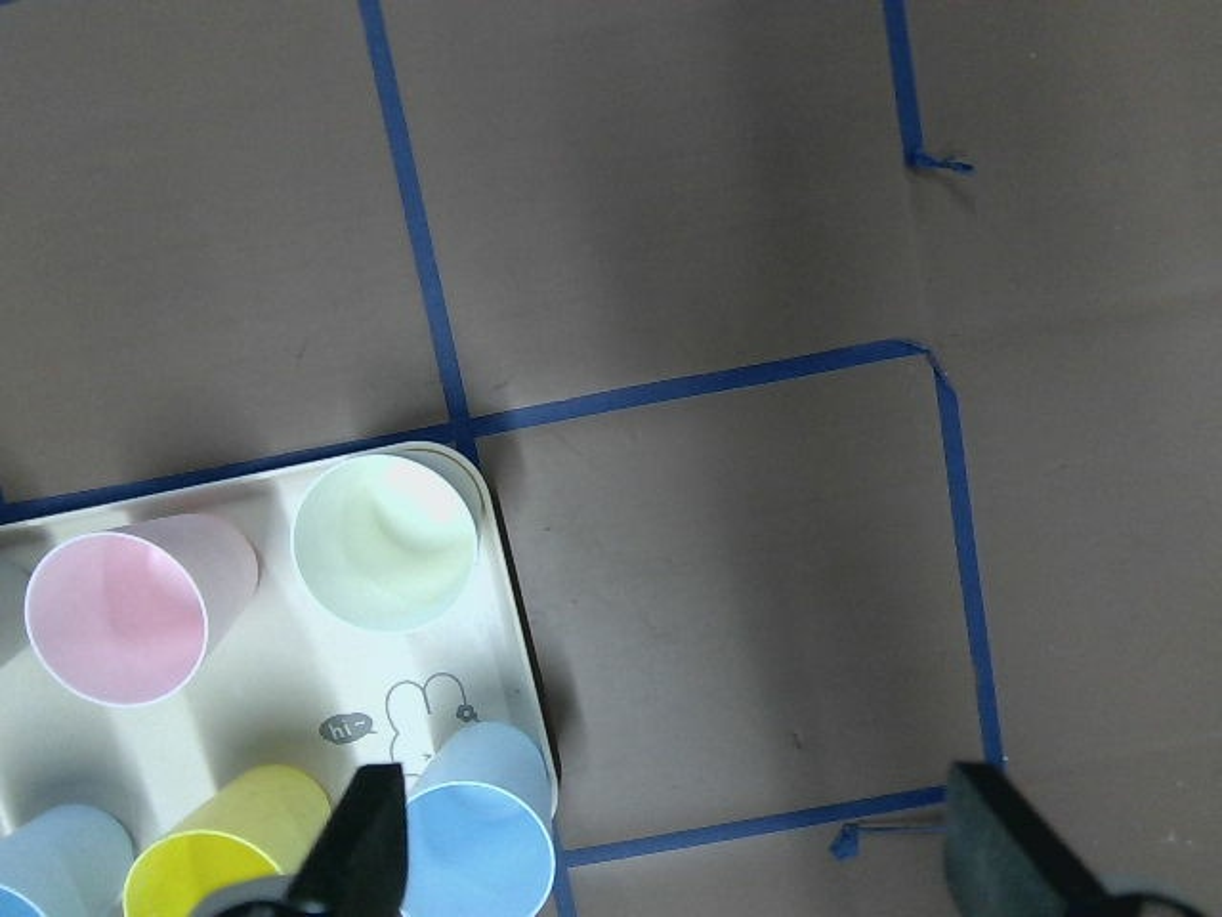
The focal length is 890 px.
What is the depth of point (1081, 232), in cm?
42.7
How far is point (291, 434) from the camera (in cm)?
44.0
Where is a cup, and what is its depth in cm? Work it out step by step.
Location: (128, 606)
Opposite edges: (126, 525), (164, 697)
Size in pixels = √((164 - 126)² + (697 - 525)²) = 176 px
True size ≈ 7.6 cm
Distance = focal length · true size / size in pixels = 890 · 7.6 / 176 = 38.4 cm
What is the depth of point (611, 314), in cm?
43.2
